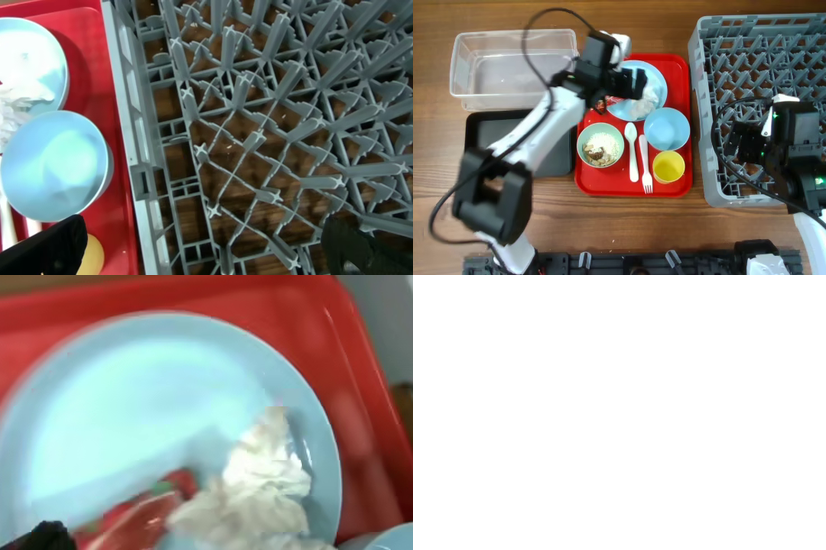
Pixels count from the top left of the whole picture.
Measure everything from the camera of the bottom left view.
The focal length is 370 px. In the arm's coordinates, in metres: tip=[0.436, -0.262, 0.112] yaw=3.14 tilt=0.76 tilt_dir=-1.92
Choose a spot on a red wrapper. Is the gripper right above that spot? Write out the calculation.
Red wrapper: pixel (130, 534)
Where the gripper would land: (187, 522)
Gap right in the picture ≈ -0.027 m
Gap up in the picture ≈ -0.005 m
Picture right, in the arm's axes = (cos(yaw), sin(yaw)) = (cos(3.14), sin(3.14)) = (-1.000, 0.002)
Picture up, in the arm's axes = (-sin(yaw), cos(yaw)) = (-0.002, -1.000)
Move = gap right × picture right + gap up × picture up = -0.027 × (-1.000, 0.002) + (-0.005) × (-0.002, -1.000) = (0.027, 0.005) m
Goal = tip + move = (0.436, -0.262) + (0.027, 0.005) = (0.463, -0.257) m
Length of the move = √(0.027² + 0.005²) = 0.027 m
Lined up (within 0.02 m)? 0.027 ≥ 0.02, so no
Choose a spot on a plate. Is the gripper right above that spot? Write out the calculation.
Plate: pixel (136, 411)
Where the gripper would land: (187, 522)
Gap right in the picture ≈ -0.029 m
Gap up in the picture ≈ 0.061 m
Picture right, in the arm's axes = (cos(yaw), sin(yaw)) = (cos(3.14), sin(3.14)) = (-1.000, 0.002)
Picture up, in the arm's axes = (-sin(yaw), cos(yaw)) = (-0.002, -1.000)
Move = gap right × picture right + gap up × picture up = -0.029 × (-1.000, 0.002) + 0.061 × (-0.002, -1.000) = (0.029, -0.061) m
Goal = tip + move = (0.436, -0.262) + (0.029, -0.061) = (0.465, -0.323) m
Length of the move = √(0.029² + (-0.061)²) = 0.068 m
Lined up (within 0.02 m)? 0.068 ≥ 0.02, so no
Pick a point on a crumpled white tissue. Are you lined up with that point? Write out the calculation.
Crumpled white tissue: pixel (264, 512)
Where the gripper would land: (187, 522)
Gap right in the picture ≈ 0.041 m
Gap up in the picture ≈ 0.005 m
Picture right, in the arm's axes = (cos(yaw), sin(yaw)) = (cos(3.14), sin(3.14)) = (-1.000, 0.002)
Picture up, in the arm's axes = (-sin(yaw), cos(yaw)) = (-0.002, -1.000)
Move = gap right × picture right + gap up × picture up = 0.041 × (-1.000, 0.002) + 0.005 × (-0.002, -1.000) = (-0.041, -0.005) m
Goal = tip + move = (0.436, -0.262) + (-0.041, -0.005) = (0.395, -0.267) m
Length of the move = √((-0.041)² + (-0.005)²) = 0.041 m
Lined up (within 0.02 m)? 0.041 ≥ 0.02, so no
